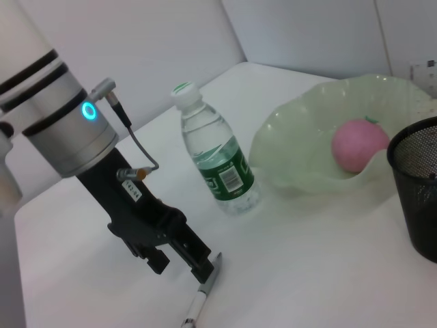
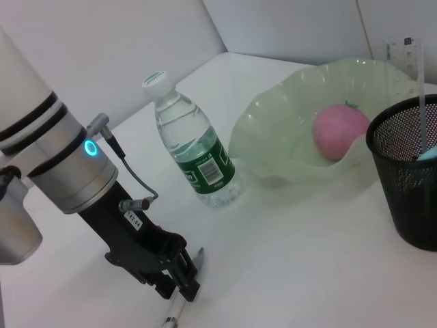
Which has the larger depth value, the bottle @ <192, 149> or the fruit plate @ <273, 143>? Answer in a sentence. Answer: Of the bottle @ <192, 149> and the fruit plate @ <273, 143>, the camera is farther from the fruit plate.
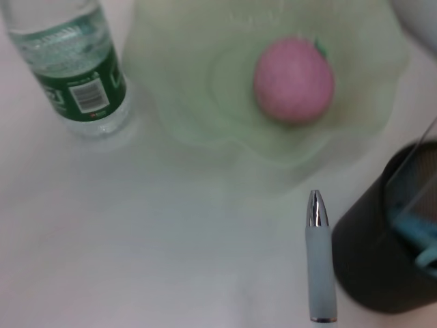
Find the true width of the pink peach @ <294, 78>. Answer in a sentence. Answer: To fit around the pink peach @ <294, 78>, the fingers should spread 2.4 inches.
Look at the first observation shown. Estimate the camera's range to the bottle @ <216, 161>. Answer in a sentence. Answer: Looking through the camera, the bottle @ <216, 161> is about 19.2 inches away.
